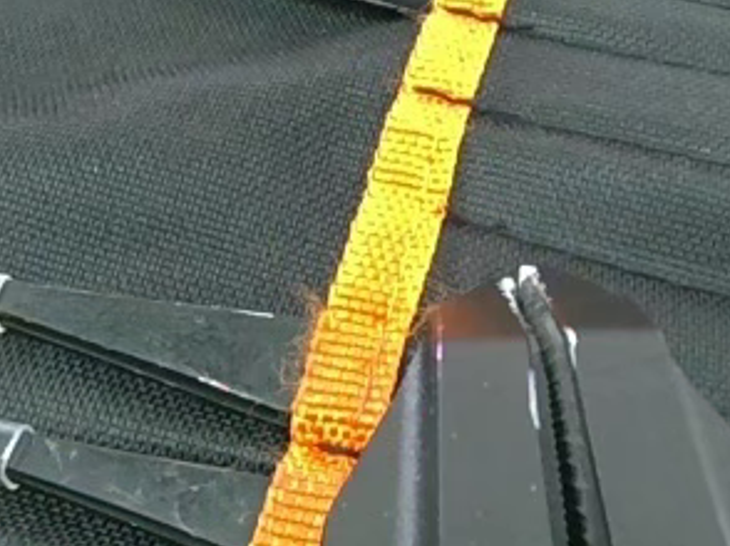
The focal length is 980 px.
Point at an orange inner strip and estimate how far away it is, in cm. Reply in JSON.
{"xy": [363, 328], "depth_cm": 10.5}
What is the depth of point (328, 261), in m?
0.114
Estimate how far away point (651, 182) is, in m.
0.119
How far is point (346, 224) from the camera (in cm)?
11.8
